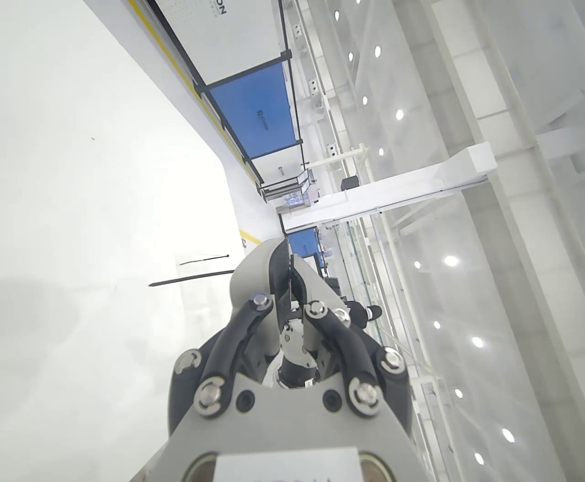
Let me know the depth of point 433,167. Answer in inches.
around 97.1 inches

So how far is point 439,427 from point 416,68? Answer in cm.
around 604.5 centimeters

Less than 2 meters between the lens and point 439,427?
no

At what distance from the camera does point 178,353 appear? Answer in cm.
around 29.5 centimeters

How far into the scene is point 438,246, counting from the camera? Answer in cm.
around 322.0 centimeters

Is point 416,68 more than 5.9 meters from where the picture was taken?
no

